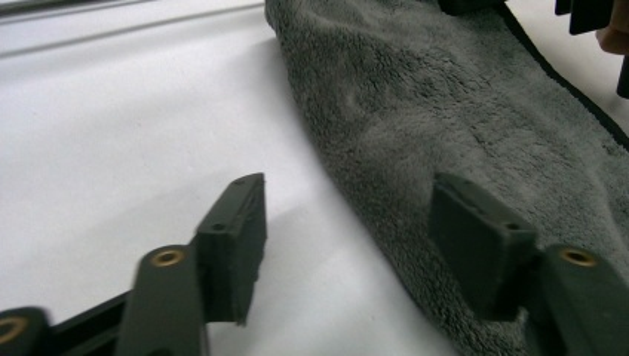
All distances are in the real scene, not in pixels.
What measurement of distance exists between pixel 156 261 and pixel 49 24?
0.494 feet

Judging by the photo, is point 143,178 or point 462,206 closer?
point 462,206

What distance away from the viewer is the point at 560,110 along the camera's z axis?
176mm

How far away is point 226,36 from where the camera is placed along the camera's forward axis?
0.169m

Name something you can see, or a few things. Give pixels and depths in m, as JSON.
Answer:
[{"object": "grey towel", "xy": [475, 140], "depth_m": 0.143}]

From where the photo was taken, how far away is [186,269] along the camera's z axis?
6.1cm

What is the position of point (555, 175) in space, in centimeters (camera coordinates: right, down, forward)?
(10.8, -0.1, 14.1)

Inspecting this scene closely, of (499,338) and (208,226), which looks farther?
(499,338)

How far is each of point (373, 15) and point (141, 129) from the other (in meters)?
0.135

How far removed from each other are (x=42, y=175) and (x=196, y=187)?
0.053 meters

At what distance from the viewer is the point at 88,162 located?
120mm

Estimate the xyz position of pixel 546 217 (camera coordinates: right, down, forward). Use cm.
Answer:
(9.3, 1.6, 12.6)

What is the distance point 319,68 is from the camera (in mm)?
140

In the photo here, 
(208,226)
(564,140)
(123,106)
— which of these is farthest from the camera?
(564,140)

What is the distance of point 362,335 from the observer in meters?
0.113

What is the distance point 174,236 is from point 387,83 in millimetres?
110

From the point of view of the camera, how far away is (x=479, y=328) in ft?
0.297

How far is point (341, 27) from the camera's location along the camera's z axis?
0.478ft
